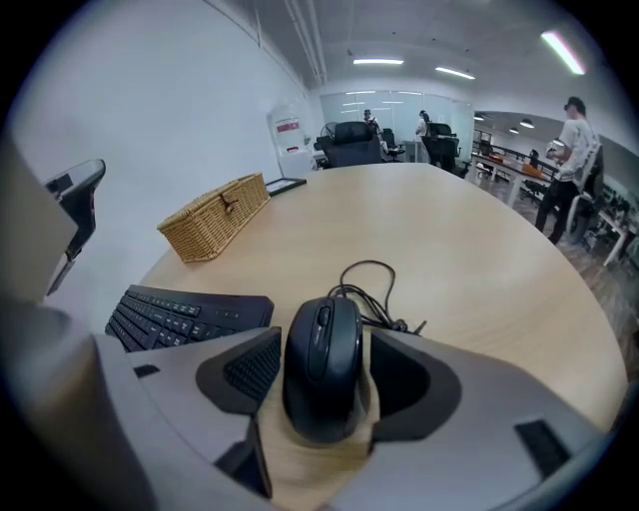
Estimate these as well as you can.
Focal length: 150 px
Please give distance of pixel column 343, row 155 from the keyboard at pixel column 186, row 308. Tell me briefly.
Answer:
Just about 1374 millimetres.
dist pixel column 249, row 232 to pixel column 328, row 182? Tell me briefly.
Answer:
~338 millimetres
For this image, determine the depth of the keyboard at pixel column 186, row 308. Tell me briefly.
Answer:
Estimated at 139 millimetres.
